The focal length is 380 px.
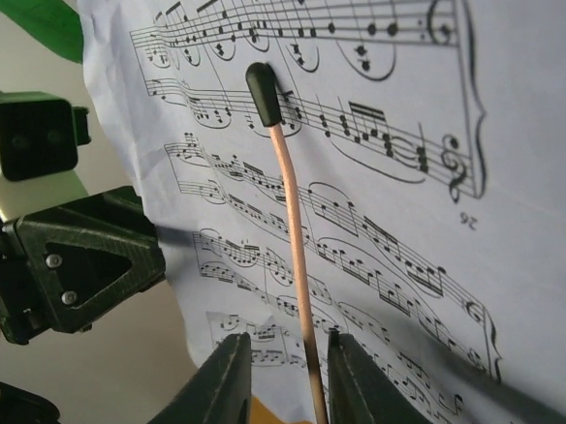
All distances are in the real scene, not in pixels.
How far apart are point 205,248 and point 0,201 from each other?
120 millimetres

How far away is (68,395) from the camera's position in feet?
2.47

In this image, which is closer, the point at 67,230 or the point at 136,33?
the point at 136,33

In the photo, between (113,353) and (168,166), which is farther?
(113,353)

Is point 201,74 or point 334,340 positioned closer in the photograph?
point 334,340

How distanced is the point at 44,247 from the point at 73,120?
0.08m

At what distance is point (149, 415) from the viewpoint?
852 mm

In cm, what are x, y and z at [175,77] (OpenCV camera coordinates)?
(-3.7, -4.6, 13.1)

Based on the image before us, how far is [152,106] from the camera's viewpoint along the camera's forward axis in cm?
15.7

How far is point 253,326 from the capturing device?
0.19 meters

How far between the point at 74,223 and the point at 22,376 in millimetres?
705

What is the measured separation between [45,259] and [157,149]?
0.08 metres

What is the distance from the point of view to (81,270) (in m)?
0.20

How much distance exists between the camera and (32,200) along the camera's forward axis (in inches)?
8.22

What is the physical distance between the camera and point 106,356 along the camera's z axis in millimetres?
778

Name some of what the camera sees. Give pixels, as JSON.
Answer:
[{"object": "white sheet", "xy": [386, 181]}]

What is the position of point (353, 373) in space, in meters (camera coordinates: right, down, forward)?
(0.013, 0.029, 0.068)

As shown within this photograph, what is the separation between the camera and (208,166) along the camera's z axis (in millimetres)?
153
